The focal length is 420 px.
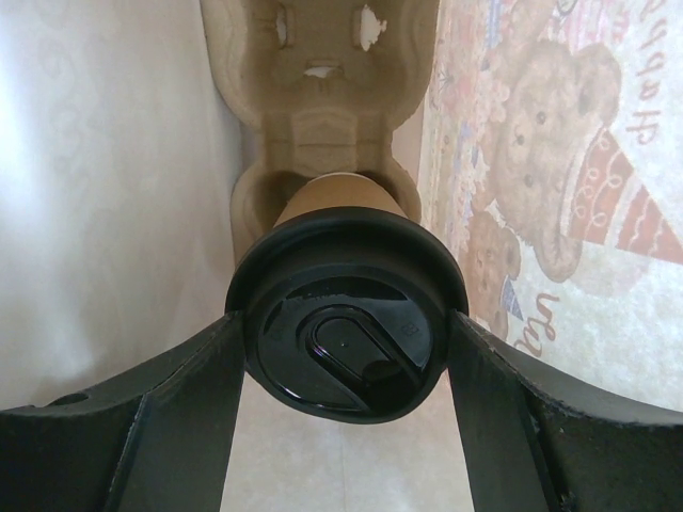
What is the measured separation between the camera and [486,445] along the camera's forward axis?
0.306 ft

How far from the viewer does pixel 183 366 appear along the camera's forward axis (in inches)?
3.55

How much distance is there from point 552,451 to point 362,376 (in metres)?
0.091

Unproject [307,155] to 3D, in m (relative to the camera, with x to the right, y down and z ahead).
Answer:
(-0.023, -0.057, 0.224)

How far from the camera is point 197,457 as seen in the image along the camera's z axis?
0.293ft

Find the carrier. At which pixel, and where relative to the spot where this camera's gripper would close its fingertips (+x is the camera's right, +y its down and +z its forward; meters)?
(320,107), offset (-0.013, -0.097, 0.063)

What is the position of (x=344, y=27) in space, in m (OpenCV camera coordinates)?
(-0.003, -0.113, 0.200)

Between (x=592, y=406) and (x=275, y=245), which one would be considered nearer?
(x=592, y=406)

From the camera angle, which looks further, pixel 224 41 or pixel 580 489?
pixel 224 41

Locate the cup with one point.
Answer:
[339, 204]

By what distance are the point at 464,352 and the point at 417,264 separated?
3.6 cm

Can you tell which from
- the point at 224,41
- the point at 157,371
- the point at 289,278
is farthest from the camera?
the point at 224,41

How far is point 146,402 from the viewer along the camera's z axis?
0.068m

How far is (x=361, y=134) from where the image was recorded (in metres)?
0.219

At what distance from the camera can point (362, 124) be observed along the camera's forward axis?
0.712 feet

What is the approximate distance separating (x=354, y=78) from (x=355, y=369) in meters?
0.146

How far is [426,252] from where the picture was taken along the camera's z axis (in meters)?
0.140

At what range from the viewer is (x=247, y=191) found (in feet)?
0.781
